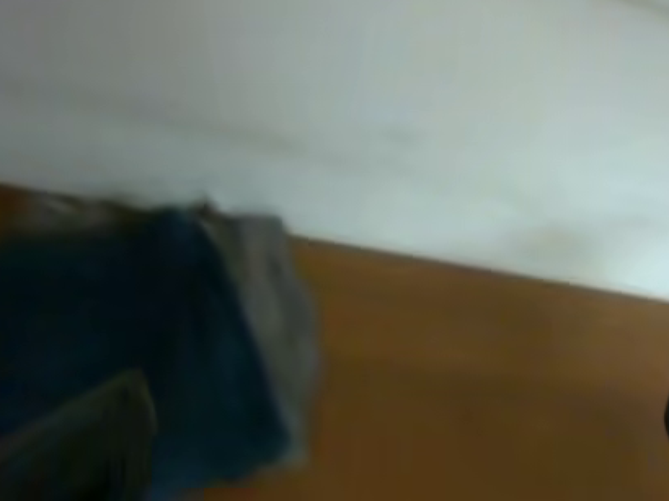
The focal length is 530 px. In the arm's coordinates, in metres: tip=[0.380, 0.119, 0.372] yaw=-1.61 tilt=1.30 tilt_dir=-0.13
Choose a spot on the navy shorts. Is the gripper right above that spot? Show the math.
Navy shorts: at (54, 340)
Where the gripper would land: below the image
Offset right in the image ≈ -0.186 m
Offset up in the image ≈ 0.183 m
Image right, in the arm's axes = (cos(yaw), sin(yaw)) = (cos(-1.61), sin(-1.61)) = (-0.039, -0.999)
Image up, in the arm's axes = (-sin(yaw), cos(yaw)) = (0.999, -0.039)
Move = offset right * image right + offset up * image up = -0.186 * (-0.039, -0.999) + 0.183 * (0.999, -0.039) = (0.190, 0.179) m
New position = tip + move = (0.380, 0.119) + (0.190, 0.179) = (0.570, 0.298) m
Length of the move = sqrt(0.190^2 + 0.179^2) = 0.261 m
Lined up (within 0.02 m)? 0.261 >= 0.02, so no
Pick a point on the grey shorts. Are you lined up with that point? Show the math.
Grey shorts: at (274, 320)
Where the gripper would land: below the image
Offset right in the image ≈ -0.027 m
Offset up in the image ≈ 0.258 m
Image right, in the arm's axes = (cos(yaw), sin(yaw)) = (cos(-1.61), sin(-1.61)) = (-0.039, -0.999)
Image up, in the arm's axes = (-sin(yaw), cos(yaw)) = (0.999, -0.039)
Move = offset right * image right + offset up * image up = -0.027 * (-0.039, -0.999) + 0.258 * (0.999, -0.039) = (0.259, 0.017) m
New position = tip + move = (0.380, 0.119) + (0.259, 0.017) = (0.639, 0.136) m
Length of the move = sqrt(0.259^2 + 0.017^2) = 0.260 m
Lined up (within 0.02 m)? 0.260 >= 0.02, so no
